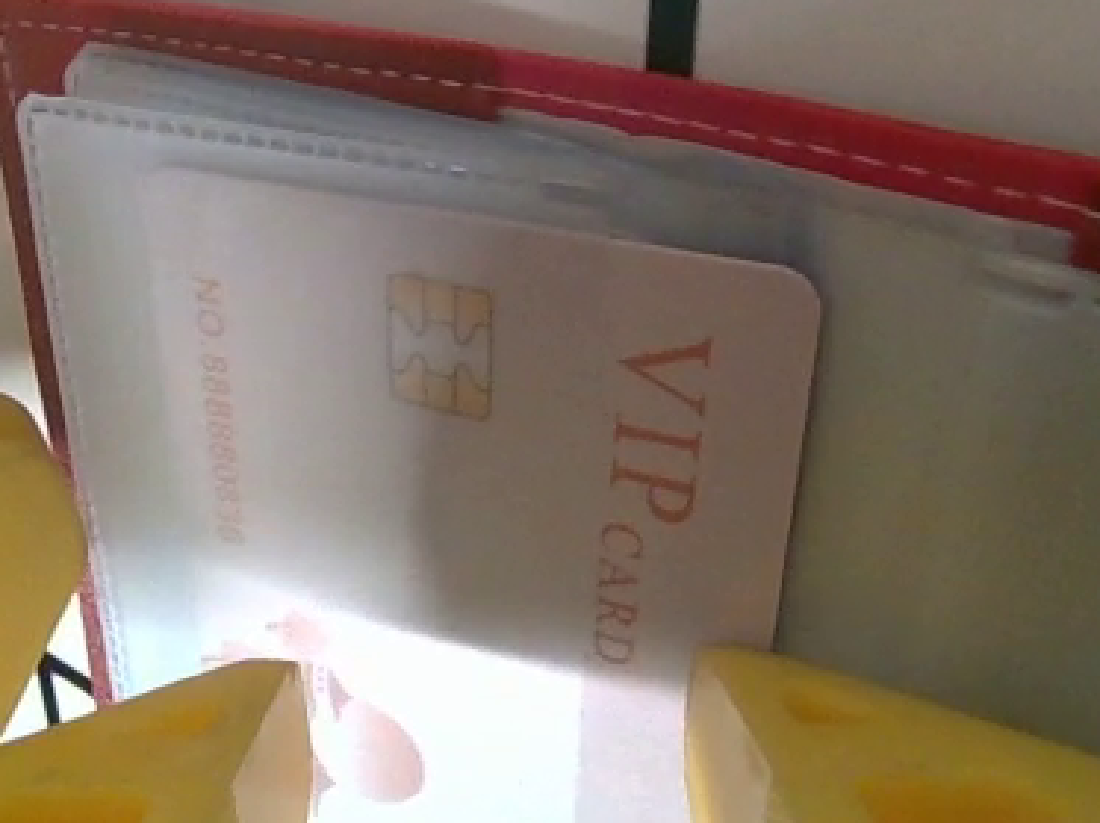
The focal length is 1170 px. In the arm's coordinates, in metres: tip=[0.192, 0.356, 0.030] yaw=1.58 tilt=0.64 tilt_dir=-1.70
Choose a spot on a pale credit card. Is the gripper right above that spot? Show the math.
Pale credit card: pixel (482, 452)
Spot straight below the gripper: (563, 650)
Offset right in the image ~ -0.007 m
Offset up in the image ~ 0.018 m
Image right, in the arm's axes = (cos(yaw), sin(yaw)) = (cos(1.58), sin(1.58)) = (-0.009, 1.000)
Image up, in the arm's axes = (-sin(yaw), cos(yaw)) = (-1.000, -0.009)
Move = offset right * image right + offset up * image up = -0.007 * (-0.009, 1.000) + 0.018 * (-1.000, -0.009) = (-0.018, -0.007) m
New position = tip + move = (0.192, 0.356) + (-0.018, -0.007) = (0.174, 0.349) m
Length of the move = sqrt((-0.018)**2 + (-0.007)**2) = 0.019 m
Lined up (within 0.02 m)? 0.019 < 0.02, so yes
